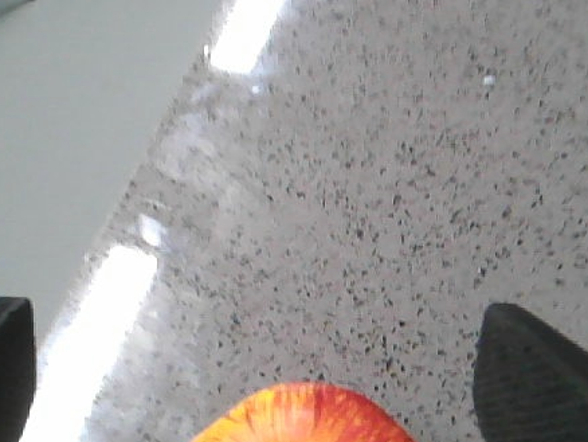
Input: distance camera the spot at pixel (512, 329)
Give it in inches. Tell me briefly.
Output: 4.1 inches, roughly.
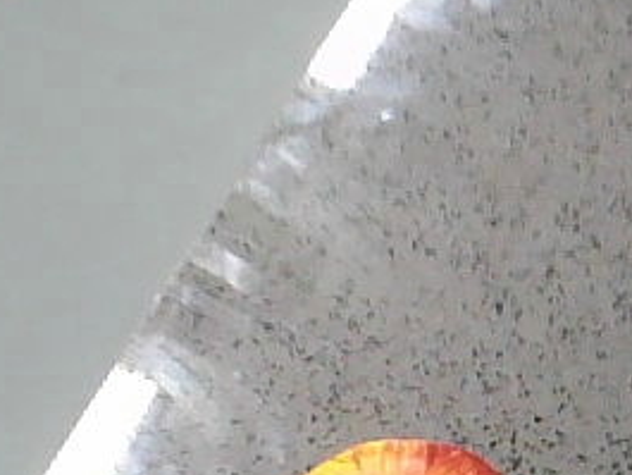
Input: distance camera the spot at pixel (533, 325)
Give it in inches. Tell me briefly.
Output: 13.8 inches, roughly.
